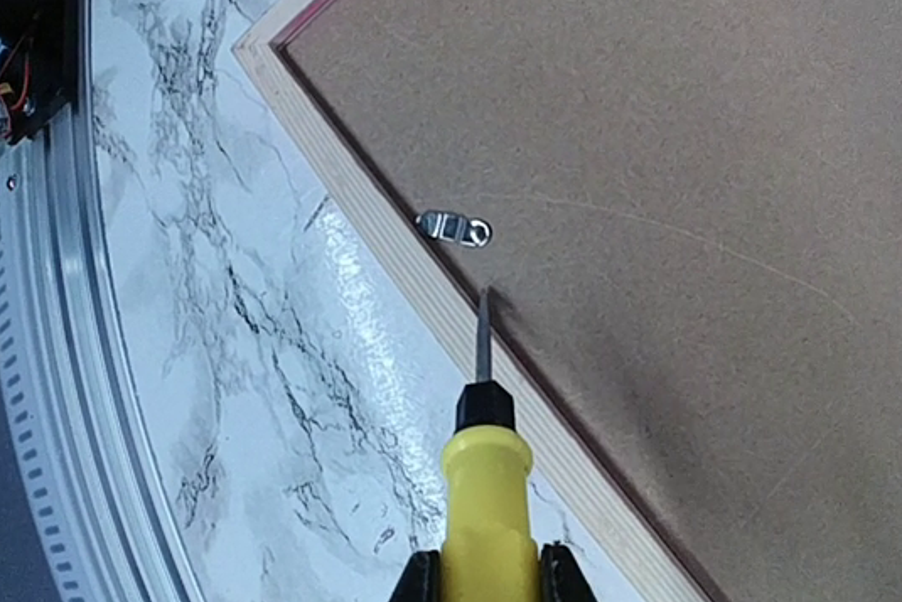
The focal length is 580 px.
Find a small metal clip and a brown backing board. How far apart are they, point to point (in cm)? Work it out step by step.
Small metal clip: at (447, 226), depth ≈ 18.1 cm
Brown backing board: at (730, 110), depth ≈ 16.2 cm
Difference across the image ≈ 9.4 cm
Depth difference = 18.1 - 16.2 = 1.9 cm
Distance = √(difference across the image² + depth difference²) = √(9.4² + 1.9²) = 9.6 cm
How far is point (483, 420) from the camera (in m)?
0.118
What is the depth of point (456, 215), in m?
0.181
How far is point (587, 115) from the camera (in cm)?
17.4
